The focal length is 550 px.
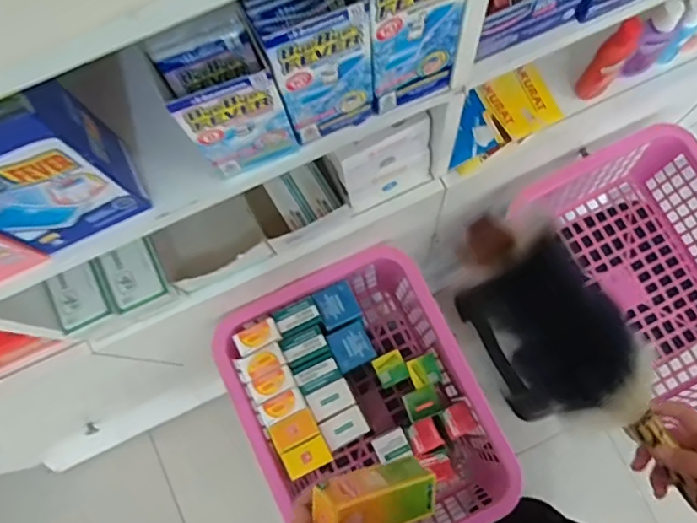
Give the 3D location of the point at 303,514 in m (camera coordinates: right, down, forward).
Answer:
(-0.043, 0.243, 0.516)

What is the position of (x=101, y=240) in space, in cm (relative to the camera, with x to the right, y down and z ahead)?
(-21.3, -1.7, 49.7)

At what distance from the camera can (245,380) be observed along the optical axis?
766 millimetres

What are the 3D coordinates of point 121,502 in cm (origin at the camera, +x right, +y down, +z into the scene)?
(-52.9, 56.8, 130.1)

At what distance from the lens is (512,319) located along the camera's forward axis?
0.432 m

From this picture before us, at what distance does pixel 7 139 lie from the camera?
364 millimetres

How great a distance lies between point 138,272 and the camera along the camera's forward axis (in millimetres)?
643

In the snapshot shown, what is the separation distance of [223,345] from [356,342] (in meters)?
0.189

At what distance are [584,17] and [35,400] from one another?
113.6cm

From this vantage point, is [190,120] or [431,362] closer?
[190,120]

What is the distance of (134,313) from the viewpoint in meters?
0.678

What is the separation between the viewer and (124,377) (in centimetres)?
124.3

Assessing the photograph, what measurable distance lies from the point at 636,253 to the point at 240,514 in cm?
109.4

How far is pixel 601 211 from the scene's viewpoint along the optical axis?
0.910 m

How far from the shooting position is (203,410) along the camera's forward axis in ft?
4.623

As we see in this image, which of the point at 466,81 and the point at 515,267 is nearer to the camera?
the point at 515,267

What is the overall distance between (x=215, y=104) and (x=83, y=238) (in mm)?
192

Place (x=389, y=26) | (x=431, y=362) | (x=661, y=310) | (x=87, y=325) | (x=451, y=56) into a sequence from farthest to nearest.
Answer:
(x=661, y=310)
(x=431, y=362)
(x=87, y=325)
(x=451, y=56)
(x=389, y=26)

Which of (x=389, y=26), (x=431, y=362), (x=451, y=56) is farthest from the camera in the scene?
(x=431, y=362)

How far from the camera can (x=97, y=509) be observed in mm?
1313

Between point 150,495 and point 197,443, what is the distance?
0.153m

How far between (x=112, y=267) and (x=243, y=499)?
942 mm

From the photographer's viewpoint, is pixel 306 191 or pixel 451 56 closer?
pixel 451 56
